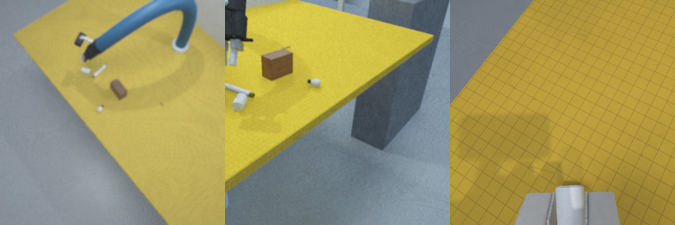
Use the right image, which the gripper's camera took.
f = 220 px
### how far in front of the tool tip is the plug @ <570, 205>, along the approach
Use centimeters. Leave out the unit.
7.0

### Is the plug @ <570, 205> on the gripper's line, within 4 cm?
No

